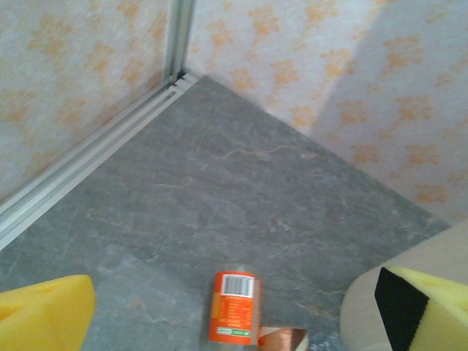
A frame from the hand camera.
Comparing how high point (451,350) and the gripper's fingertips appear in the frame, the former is lower.
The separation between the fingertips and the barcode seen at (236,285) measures 259 mm.
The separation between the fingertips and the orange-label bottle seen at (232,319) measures 256 mm.
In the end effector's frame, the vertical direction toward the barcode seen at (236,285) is down.
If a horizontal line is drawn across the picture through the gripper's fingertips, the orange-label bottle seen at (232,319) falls below it.
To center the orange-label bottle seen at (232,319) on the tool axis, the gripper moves 1 mm left and 210 mm down.
